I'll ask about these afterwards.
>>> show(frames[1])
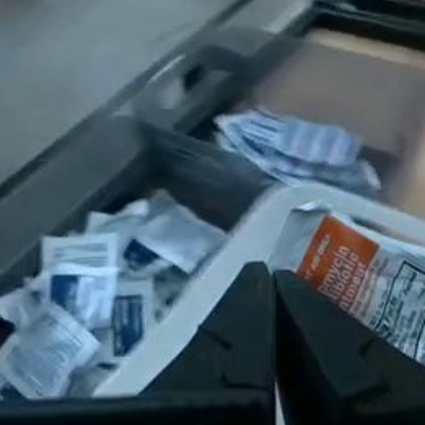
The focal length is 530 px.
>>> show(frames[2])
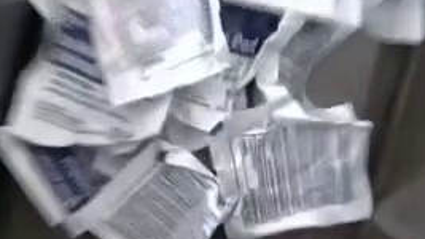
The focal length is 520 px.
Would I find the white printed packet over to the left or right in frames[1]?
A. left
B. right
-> A.
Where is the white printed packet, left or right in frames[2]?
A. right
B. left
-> A.
